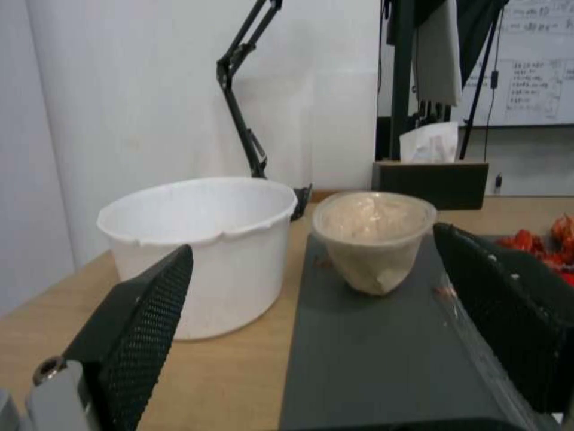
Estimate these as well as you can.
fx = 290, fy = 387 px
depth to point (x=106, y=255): 19.2 in
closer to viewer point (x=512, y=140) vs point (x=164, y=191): point (x=164, y=191)
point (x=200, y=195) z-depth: 17.8 in
